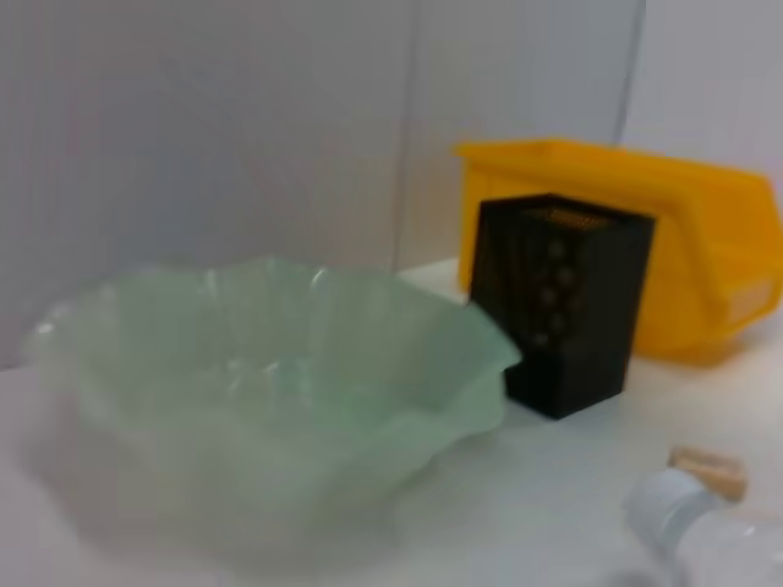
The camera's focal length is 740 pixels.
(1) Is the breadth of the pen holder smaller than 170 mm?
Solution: yes
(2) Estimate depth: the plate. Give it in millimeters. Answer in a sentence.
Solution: The camera is 424 mm from the plate.
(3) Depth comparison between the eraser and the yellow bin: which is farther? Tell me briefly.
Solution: The yellow bin, by depth.
